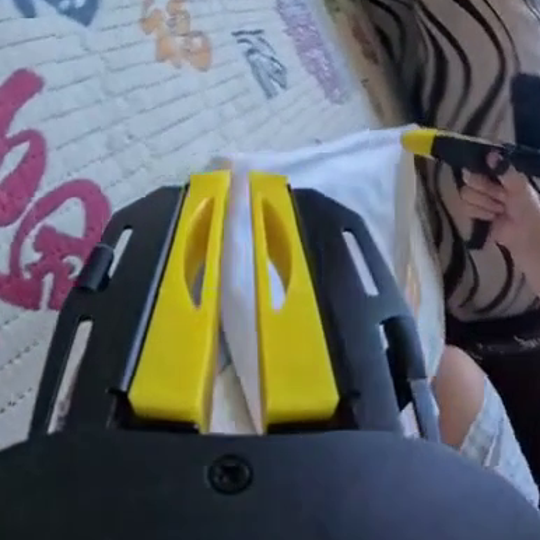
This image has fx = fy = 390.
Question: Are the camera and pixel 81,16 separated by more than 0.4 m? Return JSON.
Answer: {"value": false}

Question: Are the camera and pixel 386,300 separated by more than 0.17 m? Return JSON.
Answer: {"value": false}

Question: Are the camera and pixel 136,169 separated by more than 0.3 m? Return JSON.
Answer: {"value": false}

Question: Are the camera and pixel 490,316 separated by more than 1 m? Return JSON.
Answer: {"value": false}

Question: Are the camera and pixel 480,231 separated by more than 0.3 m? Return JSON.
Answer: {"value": true}

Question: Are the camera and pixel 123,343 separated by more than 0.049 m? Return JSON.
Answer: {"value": true}

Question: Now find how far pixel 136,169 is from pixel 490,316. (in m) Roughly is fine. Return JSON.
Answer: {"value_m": 0.71}

